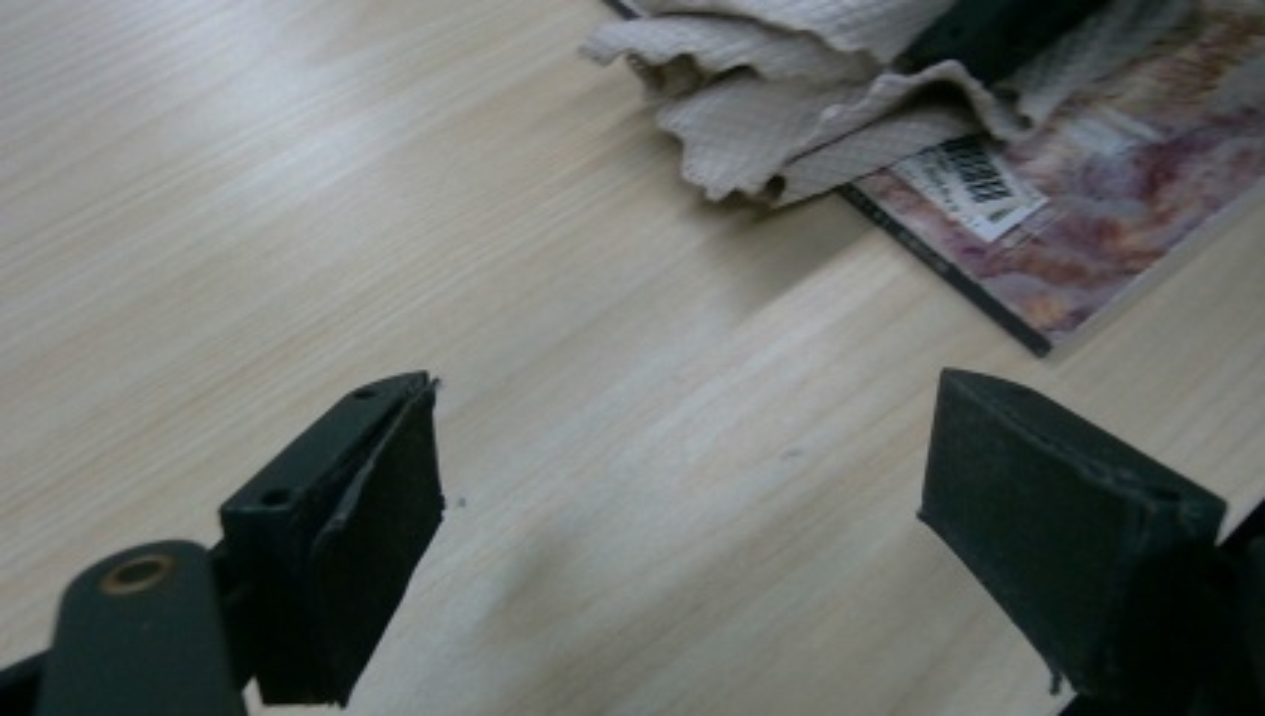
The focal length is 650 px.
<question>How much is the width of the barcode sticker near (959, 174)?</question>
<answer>26 millimeters.</answer>
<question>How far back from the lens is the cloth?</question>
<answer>153 millimeters.</answer>
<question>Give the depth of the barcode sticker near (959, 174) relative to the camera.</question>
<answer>147 millimeters.</answer>
